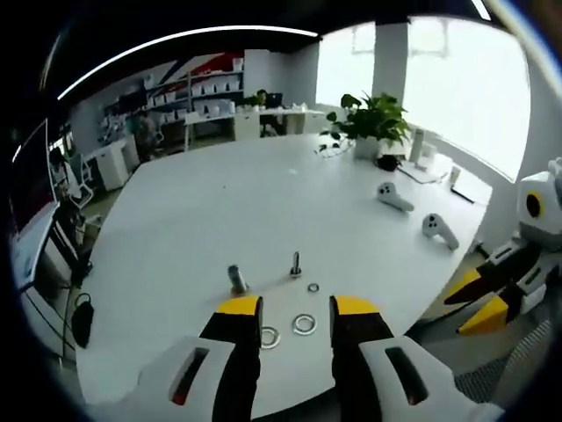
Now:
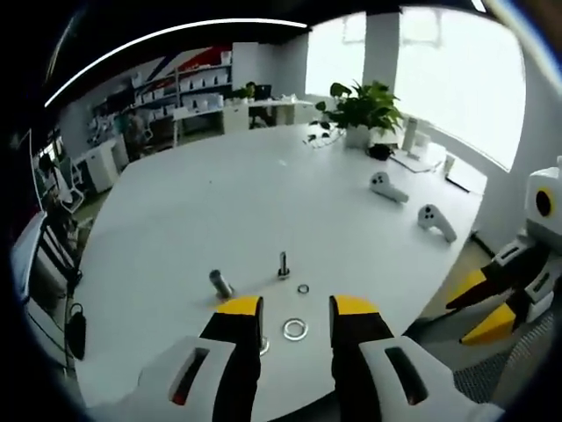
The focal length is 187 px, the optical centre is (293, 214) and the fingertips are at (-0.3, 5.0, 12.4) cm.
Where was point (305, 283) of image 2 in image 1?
[315, 282]
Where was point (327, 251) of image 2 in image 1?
[336, 254]
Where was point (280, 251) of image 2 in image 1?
[294, 251]
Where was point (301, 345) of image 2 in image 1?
[310, 340]
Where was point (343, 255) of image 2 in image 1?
[351, 258]
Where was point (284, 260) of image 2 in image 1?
[297, 260]
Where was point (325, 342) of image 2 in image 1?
[327, 340]
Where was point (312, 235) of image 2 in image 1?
[322, 239]
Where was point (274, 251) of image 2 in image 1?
[286, 251]
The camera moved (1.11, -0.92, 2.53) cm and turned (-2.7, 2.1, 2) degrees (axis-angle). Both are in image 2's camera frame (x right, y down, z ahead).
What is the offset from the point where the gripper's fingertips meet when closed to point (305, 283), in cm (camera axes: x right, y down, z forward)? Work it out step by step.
In image 1: (315, 282)
Lens distortion: too large to triangulate
Depth ~ 29.3 cm
Right of the camera ~ 2.1 cm
Down from the camera ~ 11.3 cm
Offset = (right, down, depth) - fingertips = (2.1, 11.3, 29.3) - (-0.3, 5.0, 12.4) = (2.4, 6.3, 16.9) cm
Would closing now pinch that exact spot? no
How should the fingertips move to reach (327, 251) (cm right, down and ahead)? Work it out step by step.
In image 1: (336, 254)
Lens distortion: small
With the camera's turn undone = (336, 254) rotated by (2.7, -2.1, -2) degrees = (330, 243)
Shift in y = 243 - 251 = -8 px, too small to triangulate
Depth ~ 34.7 cm
Right of the camera ~ 6.6 cm
Down from the camera ~ 7.1 cm
Offset = (right, down, depth) - fingertips = (6.6, 7.1, 34.7) - (-0.3, 5.0, 12.4) = (6.9, 2.1, 22.3) cm
Would closing now pinch that exact spot? no
